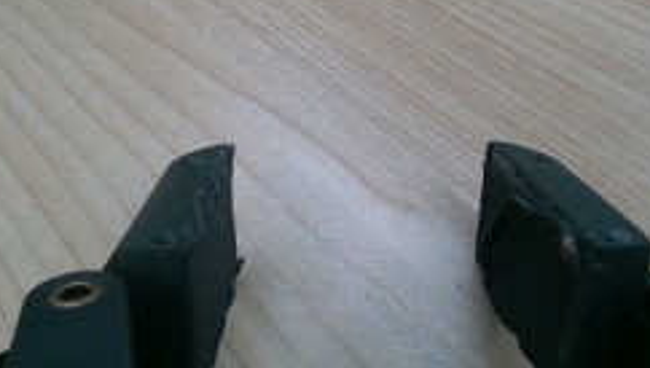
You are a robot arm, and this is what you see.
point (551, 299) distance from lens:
7.4 centimetres
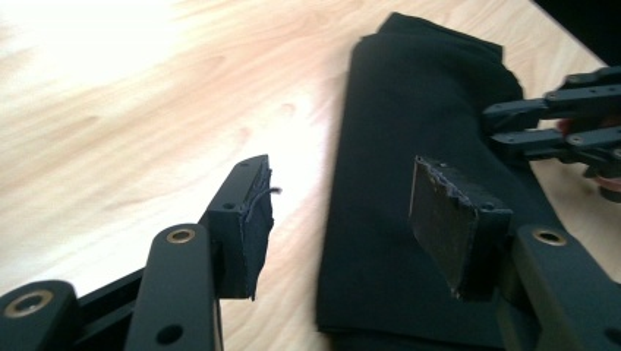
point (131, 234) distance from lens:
17.9 centimetres
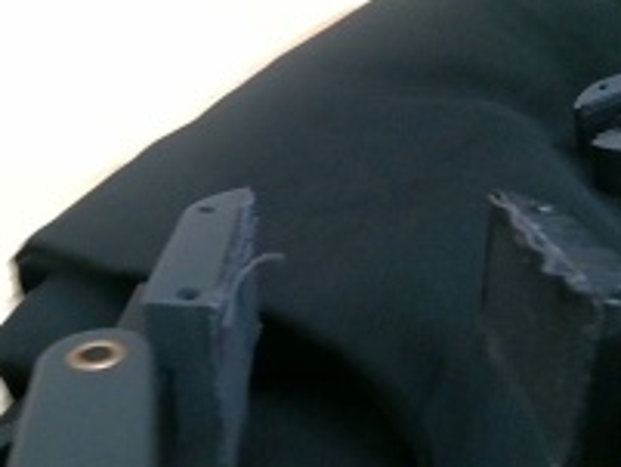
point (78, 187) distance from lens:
21.4 centimetres
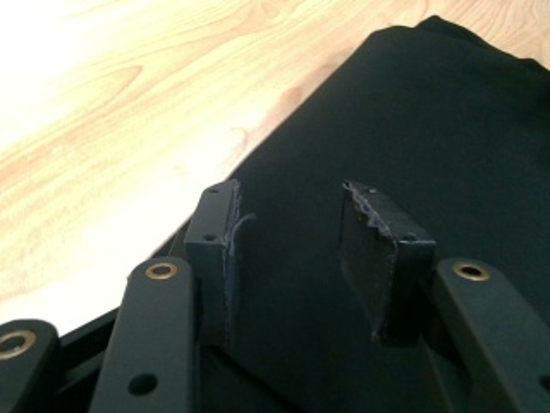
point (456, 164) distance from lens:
21.6 centimetres
